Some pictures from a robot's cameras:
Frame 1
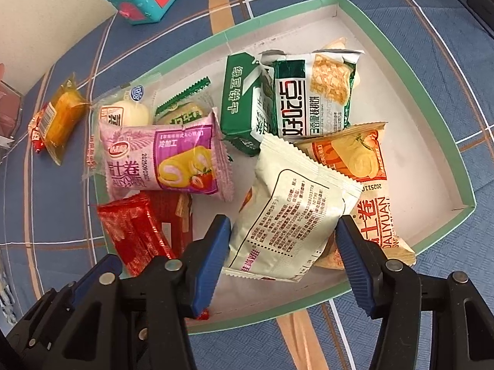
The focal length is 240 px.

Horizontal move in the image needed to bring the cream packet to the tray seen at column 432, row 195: right.
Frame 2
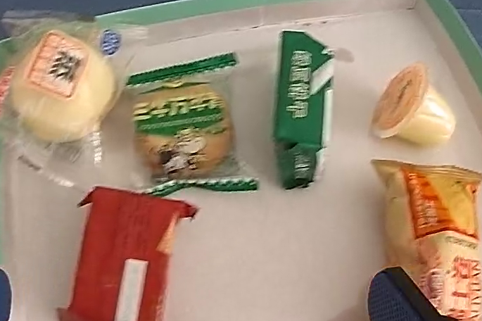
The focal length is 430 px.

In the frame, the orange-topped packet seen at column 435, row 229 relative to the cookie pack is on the right.
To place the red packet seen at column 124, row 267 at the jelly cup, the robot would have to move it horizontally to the right in the image.
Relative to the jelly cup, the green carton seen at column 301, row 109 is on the left in the image.
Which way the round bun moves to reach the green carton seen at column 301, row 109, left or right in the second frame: right.
